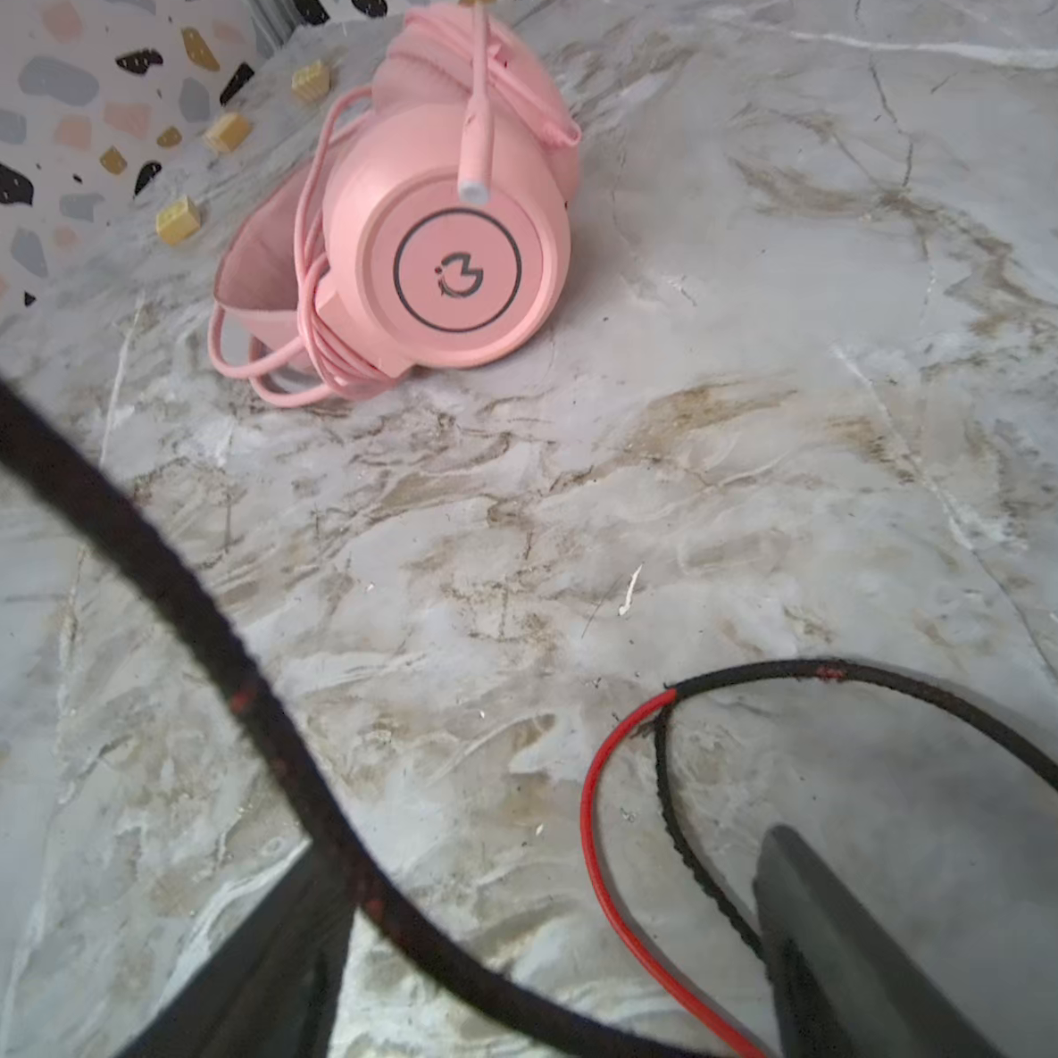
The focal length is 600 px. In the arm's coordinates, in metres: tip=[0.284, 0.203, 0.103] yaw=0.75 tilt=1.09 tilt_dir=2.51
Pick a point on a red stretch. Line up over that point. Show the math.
Red stretch: pixel (588, 823)
Going straight down, the gripper lands at: (658, 897)
Offset right in the image: about -0.019 m
Offset up in the image: about 0.018 m
Image right, in the arm's axes = (cos(yaw), sin(yaw)) = (cos(0.75), sin(0.75)) = (0.732, 0.682)
Image up, in the arm's axes = (-sin(yaw), cos(yaw)) = (-0.682, 0.732)
Move = offset right * image right + offset up * image up = -0.019 * (0.732, 0.682) + 0.018 * (-0.682, 0.732) = (-0.026, 0.000) m
New position = tip + move = (0.284, 0.203) + (-0.026, 0.000) = (0.258, 0.203) m
Length of the move = sqrt((-0.026)^2 + 0.000^2) = 0.026 m
Lined up before moving (within 0.02 m)? 0.026 >= 0.02, so no
